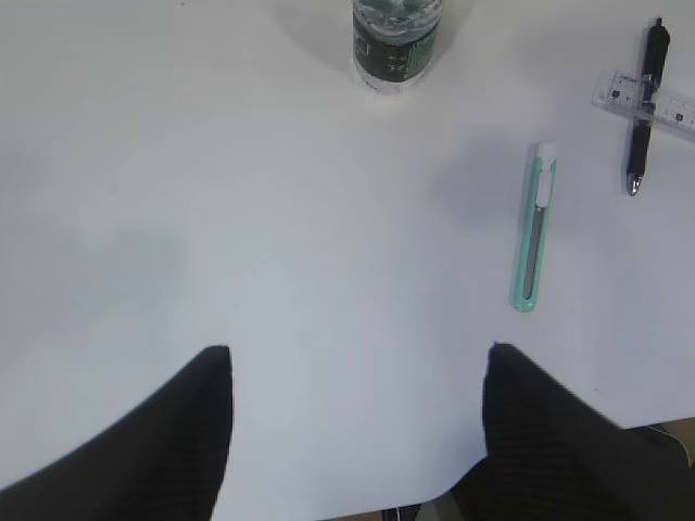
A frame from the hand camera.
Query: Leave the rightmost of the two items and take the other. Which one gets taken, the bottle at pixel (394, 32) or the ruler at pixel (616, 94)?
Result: the bottle
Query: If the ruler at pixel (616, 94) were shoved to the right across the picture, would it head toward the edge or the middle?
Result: the edge
